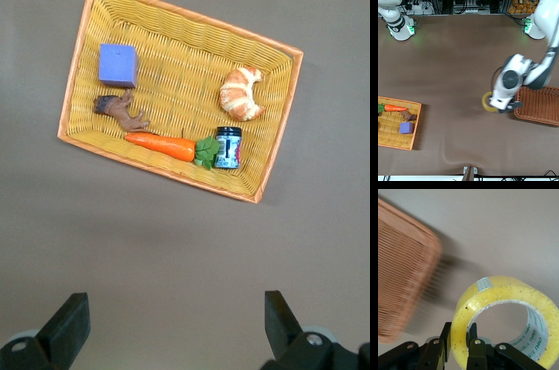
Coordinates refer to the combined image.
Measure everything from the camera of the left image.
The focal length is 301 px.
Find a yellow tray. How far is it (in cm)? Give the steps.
Position in the image: (272, 147)
Endpoints: (72, 59), (284, 128)
Span in the image = sqrt((284 - 72)^2 + (128 - 59)^2) = 223 px
Physical span: about 39.5 cm
Depth = focal length * physical span / span in the image = 301 * 39.5 / 223 = 53.3 cm
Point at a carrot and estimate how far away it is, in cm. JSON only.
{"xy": [161, 146], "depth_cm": 58.1}
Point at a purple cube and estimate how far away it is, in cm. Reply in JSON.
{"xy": [118, 65], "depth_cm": 52.5}
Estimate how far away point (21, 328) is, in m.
0.635
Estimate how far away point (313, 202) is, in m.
0.622
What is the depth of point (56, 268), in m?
0.621
